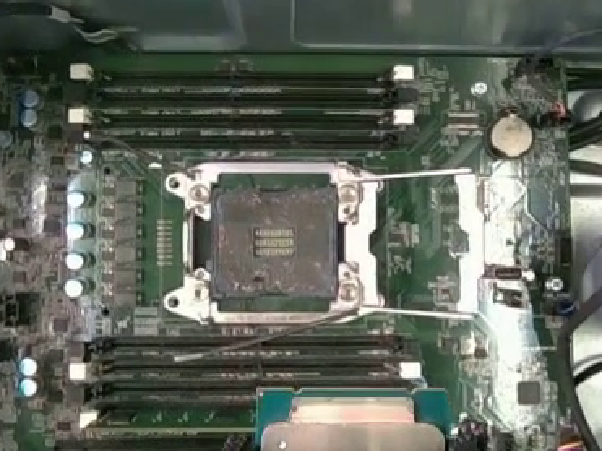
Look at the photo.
**Question:** The motherboard socket near (270, 240) closer than 65 centimetres to the lens?
**Answer:** yes

**Question:** What's the range from the camera to point (443, 309) in centimetres?
**Answer:** Point (443, 309) appears at a camera distance of 30.8 centimetres.

**Question:** How much distance separates the camera from point (591, 304) in centimetres?
**Answer:** The estimated depth of point (591, 304) from the camera is 27.1 centimetres.

**Question:** Is point (70, 435) less than 60 centimetres out from the lens?
**Answer:** yes

**Question:** What is the distance between the motherboard socket near (270, 240) and point (288, 250), measured point to point in centimetres?
**Answer:** In the real scene, the motherboard socket near (270, 240) and point (288, 250) are separated by 1.0 centimetres, point to point.

